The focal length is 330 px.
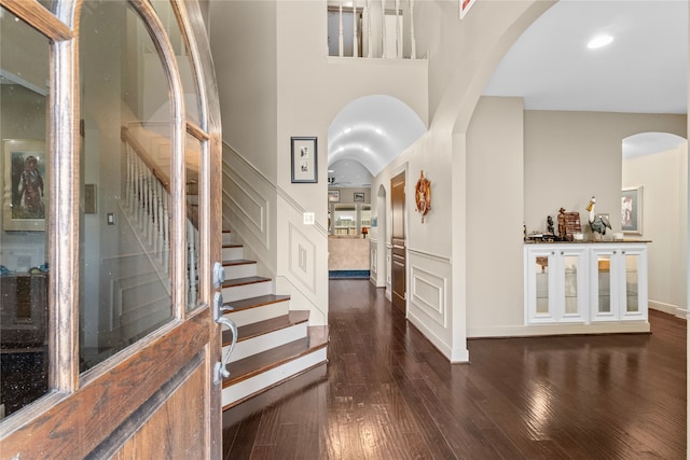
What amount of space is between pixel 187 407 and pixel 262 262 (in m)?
2.57

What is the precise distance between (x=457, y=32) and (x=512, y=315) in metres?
2.92

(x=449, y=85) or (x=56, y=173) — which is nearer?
(x=56, y=173)

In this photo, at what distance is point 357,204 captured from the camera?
9.47 m

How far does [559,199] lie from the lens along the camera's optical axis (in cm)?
407

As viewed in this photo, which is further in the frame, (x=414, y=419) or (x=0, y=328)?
(x=414, y=419)

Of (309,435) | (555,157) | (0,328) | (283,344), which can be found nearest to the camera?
(0,328)

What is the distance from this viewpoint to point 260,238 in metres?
3.42

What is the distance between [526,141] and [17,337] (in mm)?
4645

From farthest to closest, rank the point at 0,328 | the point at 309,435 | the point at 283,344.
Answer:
the point at 283,344
the point at 309,435
the point at 0,328

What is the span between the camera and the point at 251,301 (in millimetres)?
2980

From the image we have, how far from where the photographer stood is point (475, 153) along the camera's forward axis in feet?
12.0

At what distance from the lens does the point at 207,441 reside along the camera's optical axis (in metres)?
1.00

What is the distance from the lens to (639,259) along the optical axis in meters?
3.87

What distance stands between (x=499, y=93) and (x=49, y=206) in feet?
13.1

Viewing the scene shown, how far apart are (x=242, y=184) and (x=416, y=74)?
2.18 m

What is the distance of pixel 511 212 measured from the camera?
3.68 metres

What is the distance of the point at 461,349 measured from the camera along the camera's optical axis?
3027 mm

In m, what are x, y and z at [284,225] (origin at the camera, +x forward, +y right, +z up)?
(3.34, -0.61, 0.04)

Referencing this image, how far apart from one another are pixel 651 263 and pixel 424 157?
163 inches

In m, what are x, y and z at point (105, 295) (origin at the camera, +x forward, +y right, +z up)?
(0.76, -0.54, -0.15)

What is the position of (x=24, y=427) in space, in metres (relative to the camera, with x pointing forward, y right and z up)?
(0.41, -0.39, -0.24)
